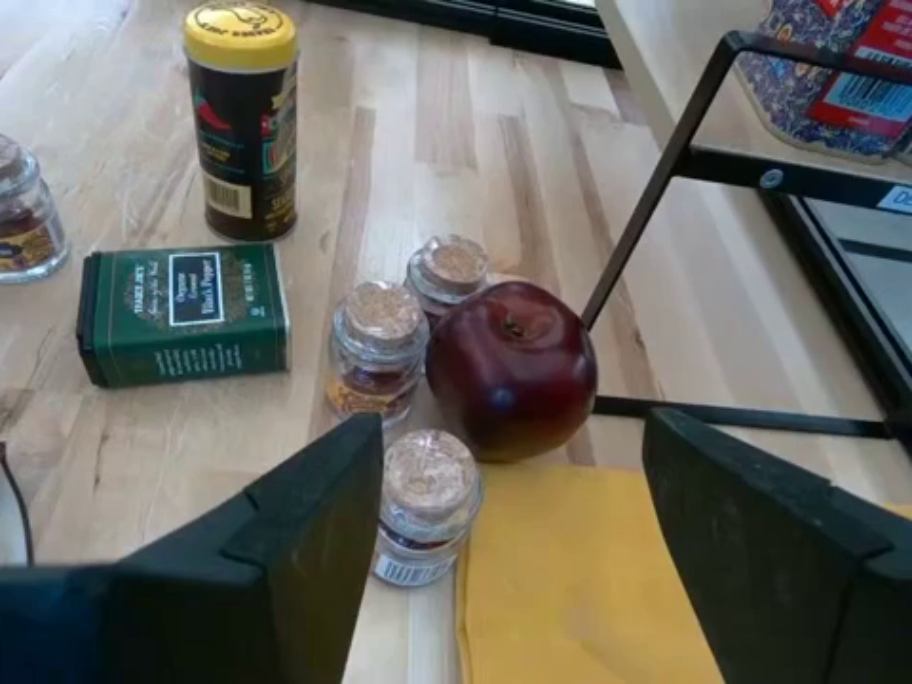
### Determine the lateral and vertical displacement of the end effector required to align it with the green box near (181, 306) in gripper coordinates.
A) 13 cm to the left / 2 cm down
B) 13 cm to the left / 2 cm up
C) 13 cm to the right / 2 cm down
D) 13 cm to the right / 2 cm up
A

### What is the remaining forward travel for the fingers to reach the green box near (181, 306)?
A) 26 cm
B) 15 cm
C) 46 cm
B

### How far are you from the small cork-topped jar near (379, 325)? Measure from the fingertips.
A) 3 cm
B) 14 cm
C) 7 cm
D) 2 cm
B

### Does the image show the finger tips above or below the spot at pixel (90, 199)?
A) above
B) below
B

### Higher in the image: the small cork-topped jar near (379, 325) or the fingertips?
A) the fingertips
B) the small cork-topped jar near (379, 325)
B

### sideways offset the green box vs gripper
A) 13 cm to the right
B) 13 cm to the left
B

